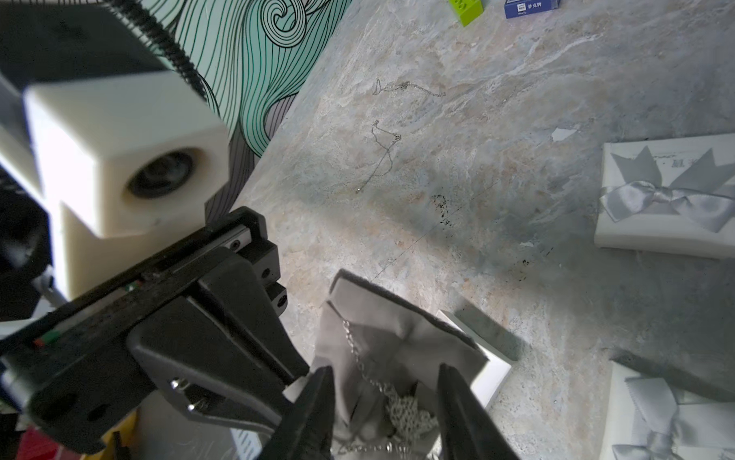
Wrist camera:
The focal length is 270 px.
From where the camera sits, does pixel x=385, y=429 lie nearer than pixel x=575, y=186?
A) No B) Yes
B
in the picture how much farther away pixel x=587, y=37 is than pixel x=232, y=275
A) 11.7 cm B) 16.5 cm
B
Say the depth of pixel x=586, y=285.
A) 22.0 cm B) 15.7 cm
A
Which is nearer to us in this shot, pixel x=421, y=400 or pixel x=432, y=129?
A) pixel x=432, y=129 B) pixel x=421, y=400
B
